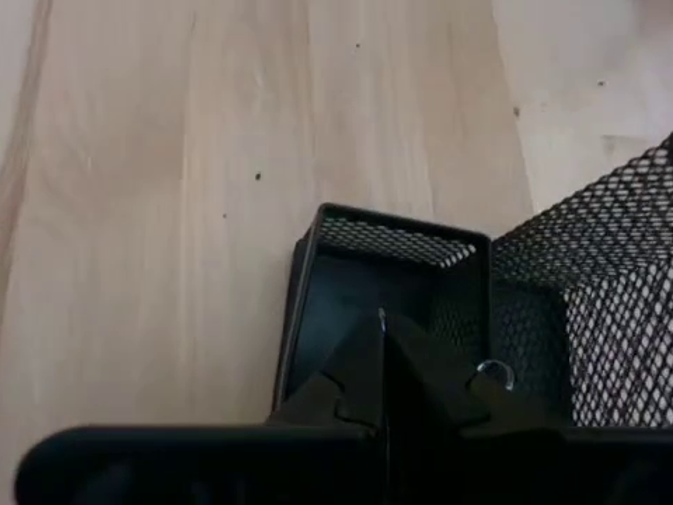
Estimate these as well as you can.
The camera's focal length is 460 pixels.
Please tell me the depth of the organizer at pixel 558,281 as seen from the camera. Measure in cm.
15.9 cm.
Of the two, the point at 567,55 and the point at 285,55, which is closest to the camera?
The point at 285,55.
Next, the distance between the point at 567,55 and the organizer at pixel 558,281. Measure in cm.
13.0 cm.
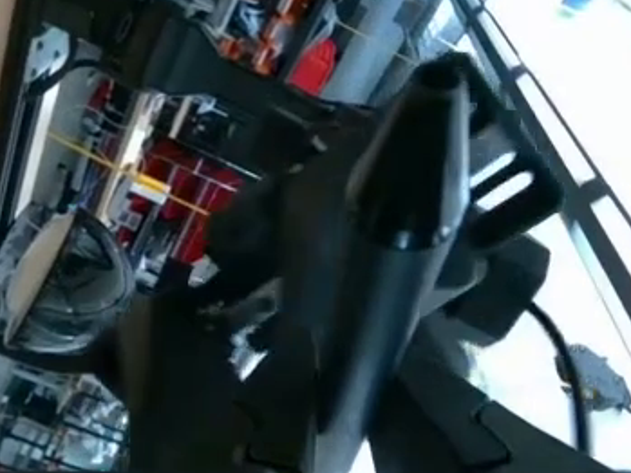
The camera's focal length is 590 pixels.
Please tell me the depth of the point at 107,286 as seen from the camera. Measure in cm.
47.2 cm.
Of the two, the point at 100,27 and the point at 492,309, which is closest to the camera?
The point at 492,309.
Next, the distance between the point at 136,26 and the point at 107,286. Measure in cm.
22.8 cm.
